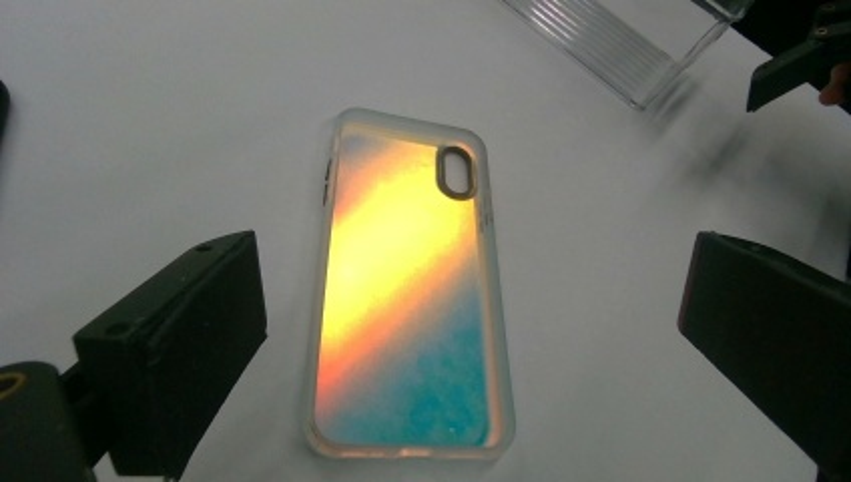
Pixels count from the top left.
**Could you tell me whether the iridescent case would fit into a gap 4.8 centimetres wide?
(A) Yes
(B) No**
B

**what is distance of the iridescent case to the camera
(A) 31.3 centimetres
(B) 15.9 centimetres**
B

